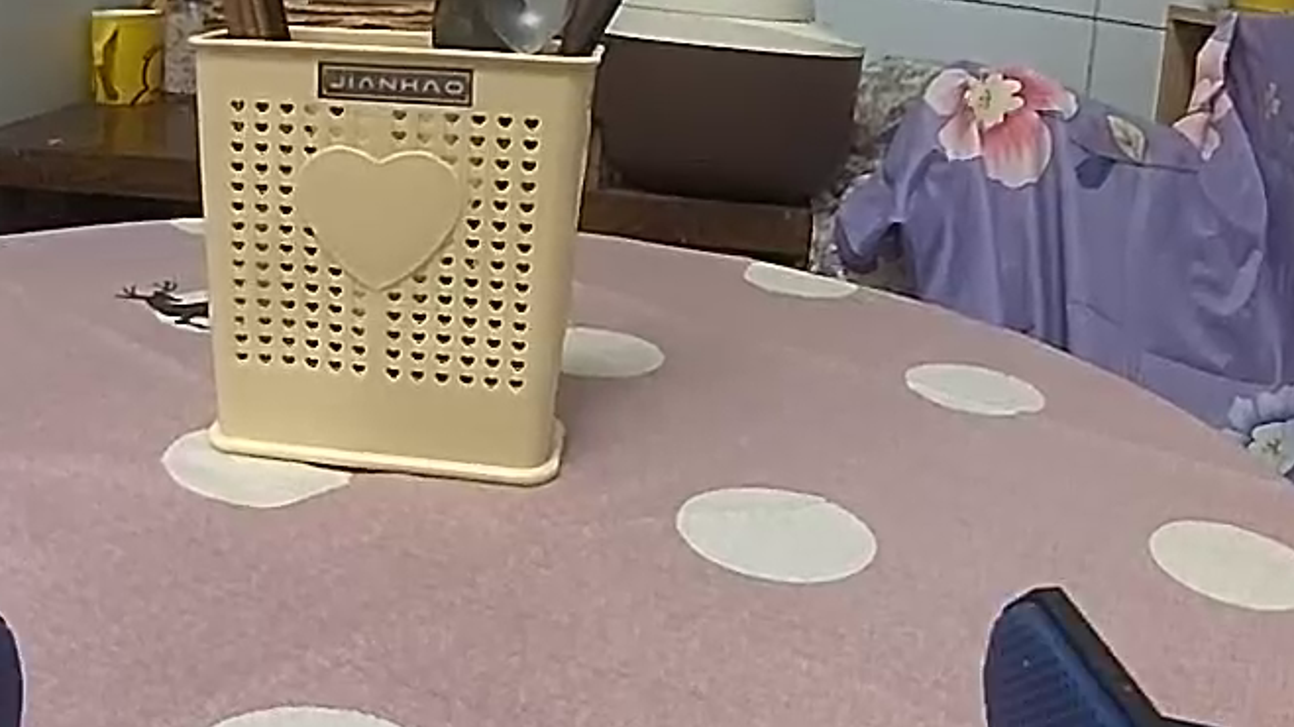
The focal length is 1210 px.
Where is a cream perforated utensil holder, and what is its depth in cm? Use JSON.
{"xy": [385, 191], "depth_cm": 41.6}
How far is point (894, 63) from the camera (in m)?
1.205
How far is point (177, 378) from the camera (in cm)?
52.3
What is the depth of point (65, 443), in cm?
44.6
